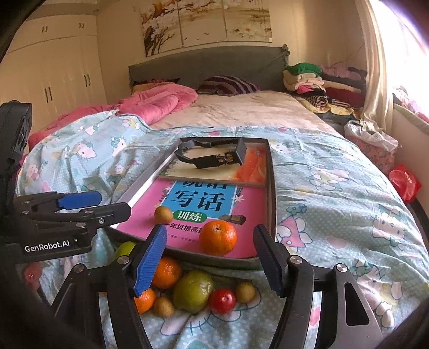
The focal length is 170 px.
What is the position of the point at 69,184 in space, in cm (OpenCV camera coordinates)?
(-36.4, 0.3, 31.0)

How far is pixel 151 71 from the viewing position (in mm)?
1797

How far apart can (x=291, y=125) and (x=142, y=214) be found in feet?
1.961

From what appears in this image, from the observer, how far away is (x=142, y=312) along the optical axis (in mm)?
126

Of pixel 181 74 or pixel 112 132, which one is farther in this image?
pixel 181 74

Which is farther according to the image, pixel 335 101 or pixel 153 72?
pixel 153 72

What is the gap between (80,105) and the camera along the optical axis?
1735mm

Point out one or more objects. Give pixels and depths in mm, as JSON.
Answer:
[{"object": "green fruit", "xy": [193, 291], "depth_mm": 136}, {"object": "red tomato", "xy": [223, 301], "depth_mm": 129}, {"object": "small brown fruit", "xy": [164, 214], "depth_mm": 217}]

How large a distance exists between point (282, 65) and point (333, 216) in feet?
6.826

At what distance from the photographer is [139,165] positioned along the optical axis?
0.366m

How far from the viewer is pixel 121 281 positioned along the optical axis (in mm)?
56

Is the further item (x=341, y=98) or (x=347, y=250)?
(x=341, y=98)

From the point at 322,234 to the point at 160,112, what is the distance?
0.852 meters

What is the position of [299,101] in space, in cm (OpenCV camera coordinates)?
(82.3, -76.7, 124.1)

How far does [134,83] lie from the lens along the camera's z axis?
6.217ft

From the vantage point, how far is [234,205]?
0.245m

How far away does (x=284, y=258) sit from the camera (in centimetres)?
7.4

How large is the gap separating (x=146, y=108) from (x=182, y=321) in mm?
798
